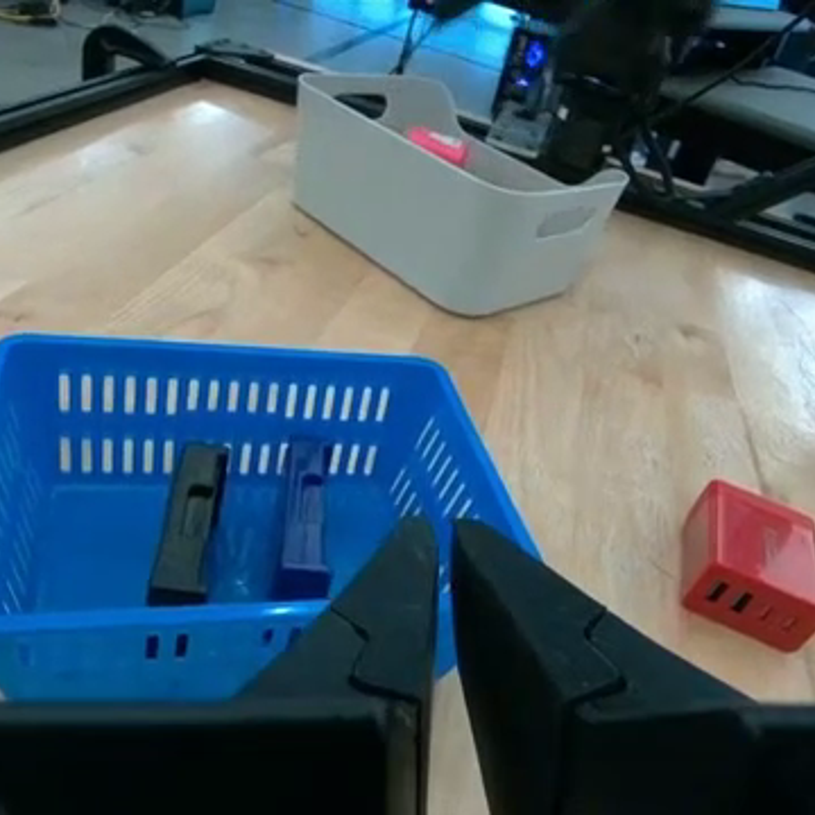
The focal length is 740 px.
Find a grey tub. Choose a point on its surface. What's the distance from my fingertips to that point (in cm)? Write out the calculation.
Where the fingertips would meet: at (440, 543), depth ≈ 11.0 cm
Grey tub: at (447, 209), depth ≈ 40.4 cm
Ahead = object depth - fingertip depth = 40.4 - 11.0 = 29.4 cm
Right of the fingertips ≈ 3.1 cm
Down from the fingertips ≈ -13.3 cm
Straight-line distance = sqrt(ahead^2 + right^2 + down^2) = sqrt(29.4^2 + 3.1^2 + (-13.3)^2) = 32.4 cm
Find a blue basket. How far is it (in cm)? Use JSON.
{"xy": [28, 490], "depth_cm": 23.6}
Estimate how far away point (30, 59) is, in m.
3.321
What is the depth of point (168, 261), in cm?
41.6
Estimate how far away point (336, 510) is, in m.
0.285
